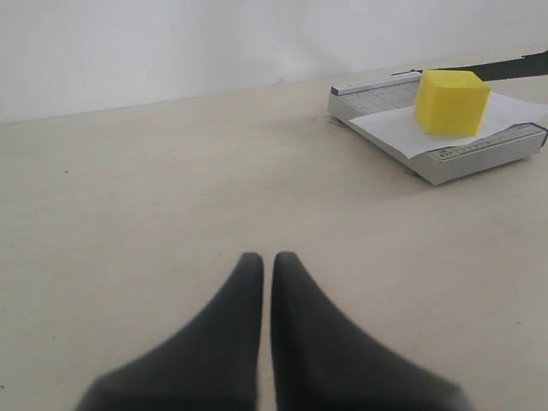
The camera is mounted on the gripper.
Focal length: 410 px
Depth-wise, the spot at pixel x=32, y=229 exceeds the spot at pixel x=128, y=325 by 9 cm.
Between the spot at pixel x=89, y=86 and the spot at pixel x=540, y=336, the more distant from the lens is the spot at pixel x=89, y=86.
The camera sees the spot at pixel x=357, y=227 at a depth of 42 cm.
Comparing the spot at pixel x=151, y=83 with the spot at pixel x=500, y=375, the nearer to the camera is the spot at pixel x=500, y=375.
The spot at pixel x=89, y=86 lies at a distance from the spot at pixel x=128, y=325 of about 42 cm.
